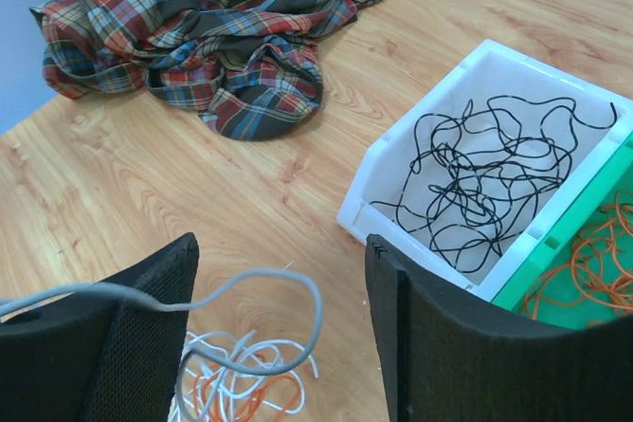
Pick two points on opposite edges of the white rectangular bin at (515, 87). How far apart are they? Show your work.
Physical size ≈ 12.0 cm
Opposite edges: (418, 103), (557, 219)
Size in pixels = √((557 - 418)² + (219 - 103)²) = 181 px
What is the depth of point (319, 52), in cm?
46.1
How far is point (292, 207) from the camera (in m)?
0.366
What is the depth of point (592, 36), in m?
0.401
